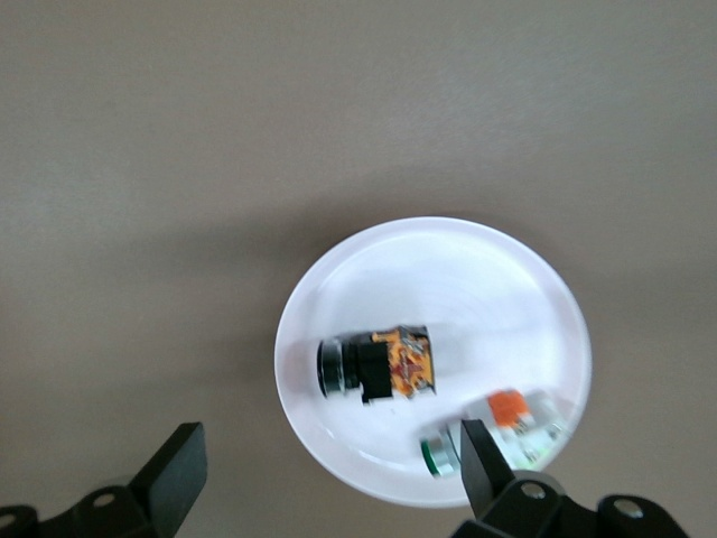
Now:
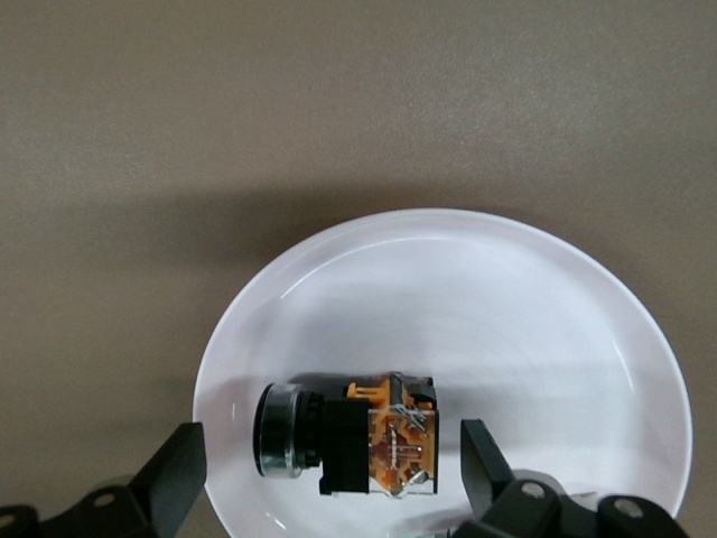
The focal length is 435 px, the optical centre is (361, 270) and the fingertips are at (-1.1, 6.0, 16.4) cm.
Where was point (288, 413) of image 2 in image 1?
[337, 355]
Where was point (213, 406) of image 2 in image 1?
[286, 360]
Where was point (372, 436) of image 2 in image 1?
[390, 360]
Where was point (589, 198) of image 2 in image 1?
[510, 199]
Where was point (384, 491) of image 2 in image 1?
[402, 395]
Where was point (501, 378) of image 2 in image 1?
[470, 320]
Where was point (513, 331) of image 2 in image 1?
[473, 289]
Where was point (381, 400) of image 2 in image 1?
[394, 340]
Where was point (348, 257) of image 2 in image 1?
[363, 253]
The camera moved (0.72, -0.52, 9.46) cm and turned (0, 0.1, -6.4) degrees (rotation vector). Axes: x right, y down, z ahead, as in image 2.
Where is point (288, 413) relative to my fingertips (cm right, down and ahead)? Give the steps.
Same point in image 1: (337, 355)
Lens distortion: small
Corrected for the turn = (337, 355) rotated by (0, -0.1, 6.4) degrees = (327, 352)
Parallax in y = 352 - 413 = -61 px
Pixels from centre = 352 - 270 = 82 px
Depth = (focal length * move down - pixels from centre * move ahead) / parallax = (435 * (-0.52) - 82 * 9.46) / (-61) = (-226.2 - 775.72) / (-61) = -1001.92 / (-61) = 16.4 cm
Right of the camera = (x - centre x) * depth / focal length = (288 - 361) * 16.4 / 435 = -2.8 cm
Down from the camera = (y - centre y) * depth / focal length = (413 - 270) * 16.4 / 435 = 5.4 cm
Offset = (right, down, depth) - fingertips = (-2.8, 5.4, 16.4) - (-1.1, 6.0, 16.4) = (-1.7, -0.6, 0.0) cm
Between the fingers? yes
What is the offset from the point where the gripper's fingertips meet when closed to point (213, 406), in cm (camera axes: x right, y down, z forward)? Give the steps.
Same point in image 1: (286, 360)
Lens distortion: small
Corrected for the turn = (286, 360) rotated by (0, -0.1, 6.4) degrees = (276, 351)
Parallax in x = 276 - 213 = 63 px
Pixels from centre = 276 - 361 = -85 px
Depth = (focal length * move right - pixels from centre * move ahead) / parallax = (435 * 0.72 - (-85) * 9.46) / 63 = (313.2 - (-804.1)) / 63 = 1117.3 / 63 = 17.7 cm
Right of the camera = (x - centre x) * depth / focal length = (213 - 361) * 17.7 / 435 = -6.0 cm
Down from the camera = (y - centre y) * depth / focal length = (406 - 270) * 17.7 / 435 = 5.5 cm
Offset = (right, down, depth) - fingertips = (-6.0, 5.5, 17.7) - (-1.1, 6.0, 16.4) = (-4.9, -0.5, 1.3) cm
Between the fingers? no
